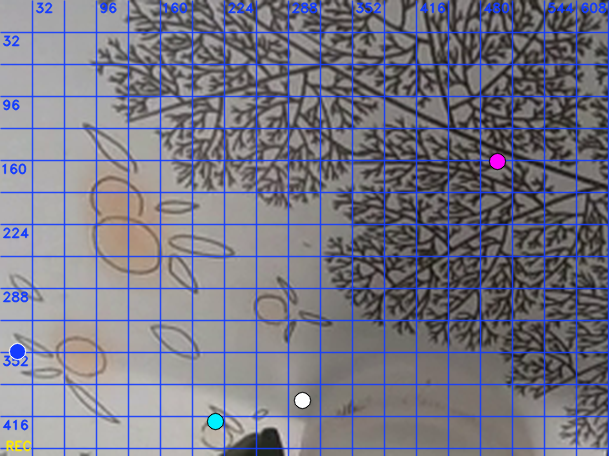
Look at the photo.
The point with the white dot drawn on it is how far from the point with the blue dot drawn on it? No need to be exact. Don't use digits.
Five centimetres.
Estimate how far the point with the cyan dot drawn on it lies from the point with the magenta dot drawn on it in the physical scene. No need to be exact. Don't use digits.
Seven centimetres.
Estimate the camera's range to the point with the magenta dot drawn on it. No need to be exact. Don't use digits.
Thirteen centimetres.
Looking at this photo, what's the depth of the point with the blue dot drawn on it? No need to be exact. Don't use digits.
Seventeen centimetres.
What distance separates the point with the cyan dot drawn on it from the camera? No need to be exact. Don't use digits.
Sixteen centimetres.
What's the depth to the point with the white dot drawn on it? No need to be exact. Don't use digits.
Sixteen centimetres.
